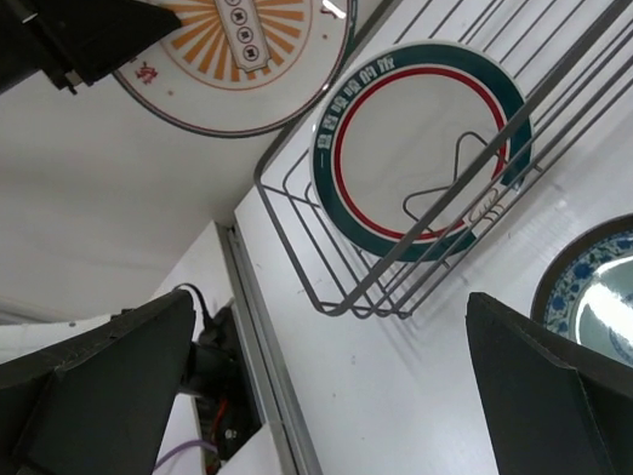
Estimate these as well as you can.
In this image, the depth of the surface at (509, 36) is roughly 48.6 centimetres.
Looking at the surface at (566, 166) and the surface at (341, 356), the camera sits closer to the surface at (566, 166).
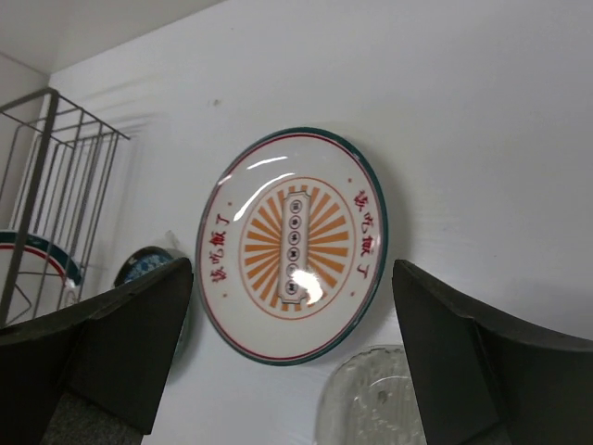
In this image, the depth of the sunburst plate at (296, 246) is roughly 31.5 centimetres.
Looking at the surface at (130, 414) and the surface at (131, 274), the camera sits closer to the surface at (130, 414).
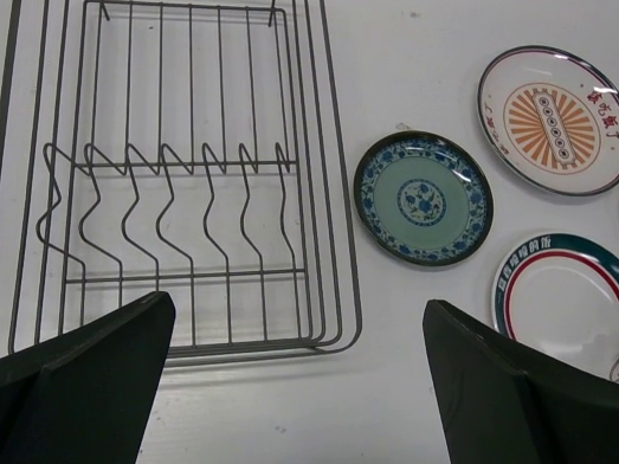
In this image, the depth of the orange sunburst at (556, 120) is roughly 55.3 centimetres.
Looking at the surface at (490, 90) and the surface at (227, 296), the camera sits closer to the surface at (227, 296).
